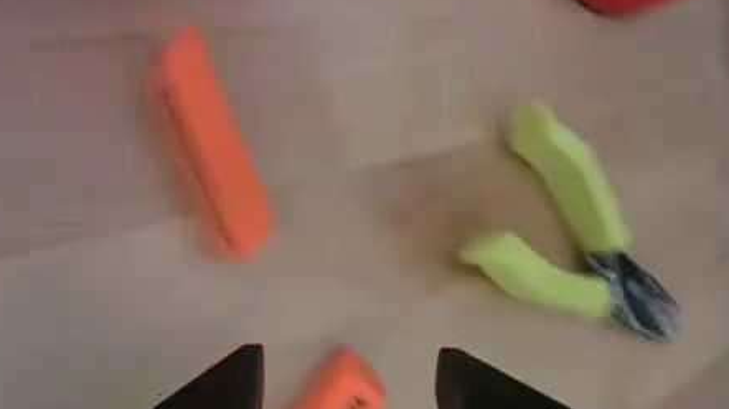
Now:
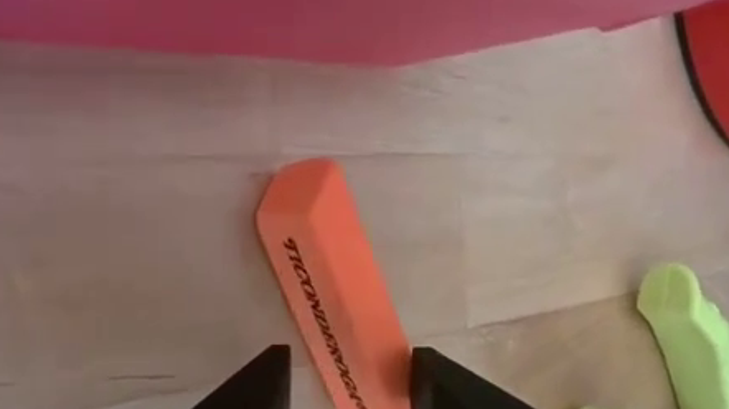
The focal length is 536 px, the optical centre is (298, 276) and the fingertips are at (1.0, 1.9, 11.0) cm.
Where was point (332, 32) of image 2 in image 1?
out of view
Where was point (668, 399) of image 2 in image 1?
[558, 227]
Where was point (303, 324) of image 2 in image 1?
[185, 175]
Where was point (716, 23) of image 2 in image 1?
out of view
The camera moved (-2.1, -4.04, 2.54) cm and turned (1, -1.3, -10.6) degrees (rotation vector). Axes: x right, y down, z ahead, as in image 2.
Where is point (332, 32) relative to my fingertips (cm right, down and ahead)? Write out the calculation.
In image 1: out of view, so can't triangulate
Estimated depth: about 9.6 cm
Right of the camera = (x - centre x) * depth / focal length = (332 - 298) * 9.6 / 536 = 0.6 cm
Down from the camera = (y - centre y) * depth / focal length = (32 - 276) * 9.6 / 536 = -4.4 cm
From the fingertips = (right, down, depth) - fingertips = (0.6, -4.4, 9.6) - (1.0, 1.9, 11.0) = (-0.4, -6.3, -1.4) cm
Is that point where the fingertips would close? no
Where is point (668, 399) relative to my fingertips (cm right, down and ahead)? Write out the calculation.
In image 1: (558, 227)
Lens distortion: small
With the camera's turn undone = (558, 227) rotated by (-1, 1.3, 10.6) degrees = (577, 286)
Disparity in y = 286 - 399 = -113 px
Pixels from centre = 286 - 276 = 10 px
Depth = (focal length * move down - pixels from centre * move ahead) / disparity = (536 * (-4.04) - 10 * 2.54) / (-113) = (-2165.44 - 25.4) / (-113) = -2190.84 / (-113) = 19.4 cm
Right of the camera: about 13.6 cm
Down from the camera: about 4.6 cm
From the fingertips = (right, down, depth) - fingertips = (13.6, 4.6, 19.4) - (1.0, 1.9, 11.0) = (12.6, 2.7, 8.4) cm
Is that point where the fingertips would close? no
